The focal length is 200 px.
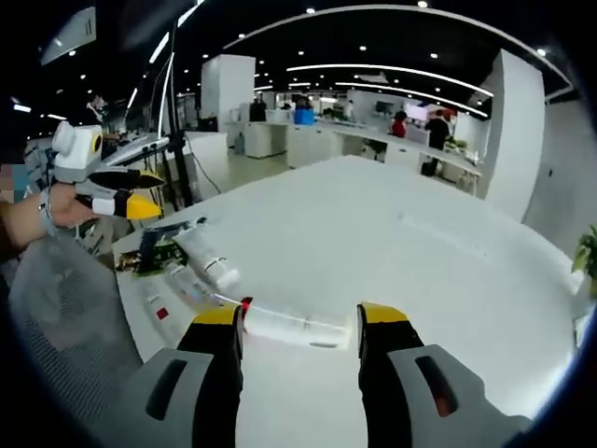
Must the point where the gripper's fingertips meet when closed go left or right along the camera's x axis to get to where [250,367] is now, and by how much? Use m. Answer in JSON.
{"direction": "left", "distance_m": 0.067}

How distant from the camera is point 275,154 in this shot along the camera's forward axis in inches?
144.12

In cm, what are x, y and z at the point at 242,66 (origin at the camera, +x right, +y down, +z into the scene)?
(-126.2, -339.4, 323.1)

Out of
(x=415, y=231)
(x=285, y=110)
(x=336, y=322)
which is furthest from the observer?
(x=285, y=110)

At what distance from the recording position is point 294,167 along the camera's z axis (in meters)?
3.036

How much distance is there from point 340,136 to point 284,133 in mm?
1374

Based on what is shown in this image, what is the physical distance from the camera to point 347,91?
450.7 centimetres

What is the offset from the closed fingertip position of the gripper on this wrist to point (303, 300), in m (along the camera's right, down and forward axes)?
(-0.007, 0.055, 0.132)

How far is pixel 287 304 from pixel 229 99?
4.375 metres

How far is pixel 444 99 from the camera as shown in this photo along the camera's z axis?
3516 mm

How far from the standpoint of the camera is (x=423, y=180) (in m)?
0.788

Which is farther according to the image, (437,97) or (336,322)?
(437,97)

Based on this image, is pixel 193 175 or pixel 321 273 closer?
pixel 321 273

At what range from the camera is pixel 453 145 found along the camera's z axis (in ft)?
10.501

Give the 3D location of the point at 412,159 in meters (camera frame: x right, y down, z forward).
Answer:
(1.253, -0.687, 1.867)

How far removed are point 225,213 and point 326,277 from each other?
0.292 m

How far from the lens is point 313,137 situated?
102.61 inches

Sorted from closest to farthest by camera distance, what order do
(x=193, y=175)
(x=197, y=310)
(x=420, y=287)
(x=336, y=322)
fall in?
(x=336, y=322) < (x=197, y=310) < (x=420, y=287) < (x=193, y=175)

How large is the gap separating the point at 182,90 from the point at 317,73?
155.55 inches

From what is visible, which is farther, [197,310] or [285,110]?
[285,110]

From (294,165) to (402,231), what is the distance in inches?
109.14

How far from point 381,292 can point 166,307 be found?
1.066ft

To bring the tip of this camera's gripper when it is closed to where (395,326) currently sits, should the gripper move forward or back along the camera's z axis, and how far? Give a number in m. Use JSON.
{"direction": "back", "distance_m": 0.054}

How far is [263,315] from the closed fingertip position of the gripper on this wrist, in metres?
0.096

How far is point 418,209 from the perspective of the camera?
1.714ft

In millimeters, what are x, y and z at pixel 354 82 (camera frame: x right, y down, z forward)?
(1587, -4013, 4547)

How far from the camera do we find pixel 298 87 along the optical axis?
16.025ft
